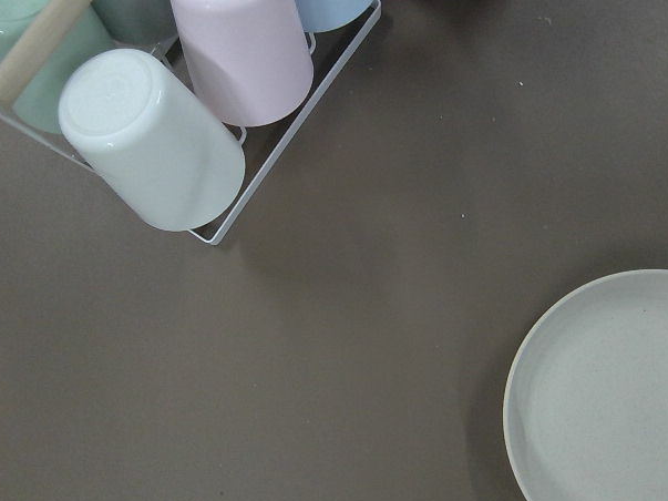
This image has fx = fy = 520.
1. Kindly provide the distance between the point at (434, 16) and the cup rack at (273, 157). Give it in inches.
The point at (434, 16) and the cup rack at (273, 157) are 6.7 in apart.
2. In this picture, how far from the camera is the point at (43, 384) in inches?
The camera sees the point at (43, 384) at a depth of 15.4 in.
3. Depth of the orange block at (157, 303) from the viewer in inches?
I can't answer that: there isn't an orange block in the photo.
